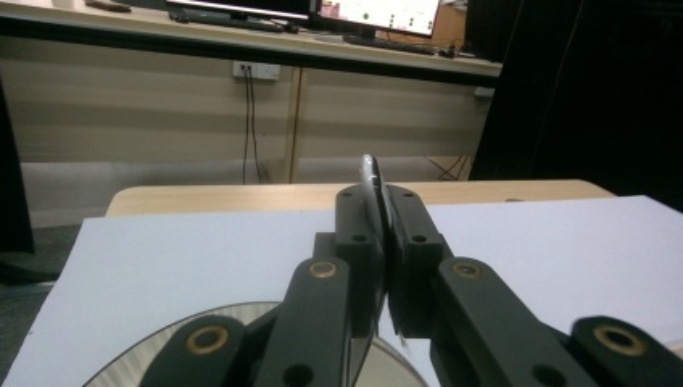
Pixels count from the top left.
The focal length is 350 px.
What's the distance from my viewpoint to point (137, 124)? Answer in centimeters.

Estimated at 120.1 cm.

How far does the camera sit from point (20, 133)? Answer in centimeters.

It's 109.6 cm away.

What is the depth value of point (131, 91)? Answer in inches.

45.2 in or so.

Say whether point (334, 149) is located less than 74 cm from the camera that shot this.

No.

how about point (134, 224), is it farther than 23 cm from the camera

Yes.

